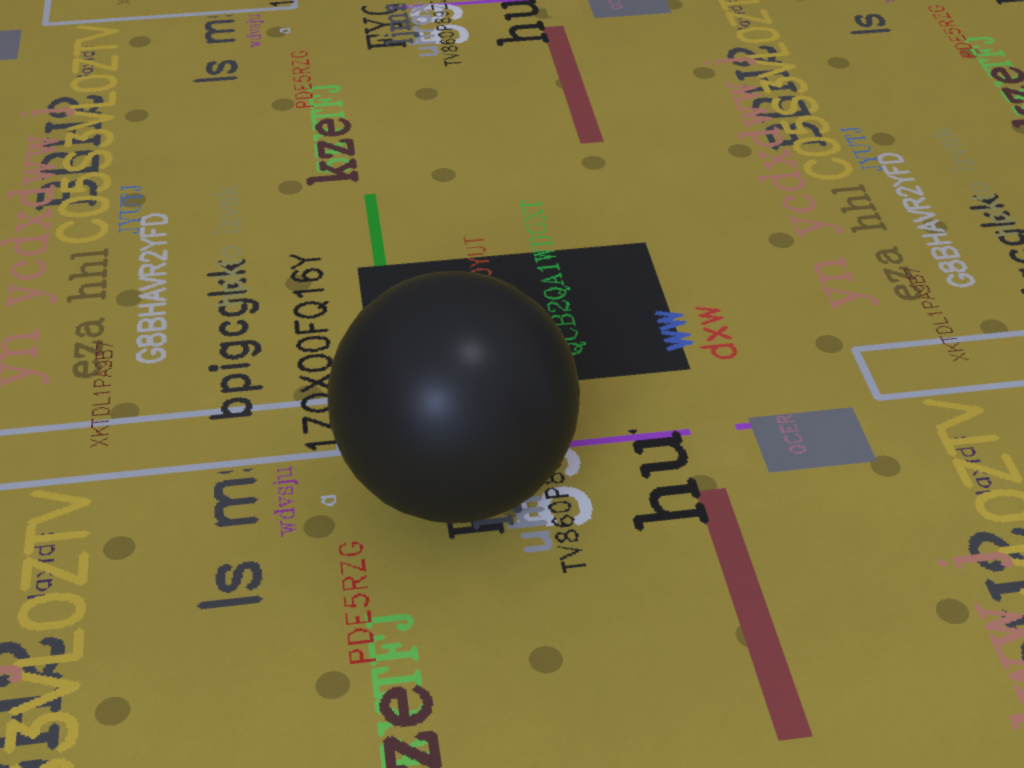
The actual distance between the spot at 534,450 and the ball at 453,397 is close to 17 mm.
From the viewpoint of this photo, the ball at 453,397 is 247 mm away.
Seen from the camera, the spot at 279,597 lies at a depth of 263 mm.
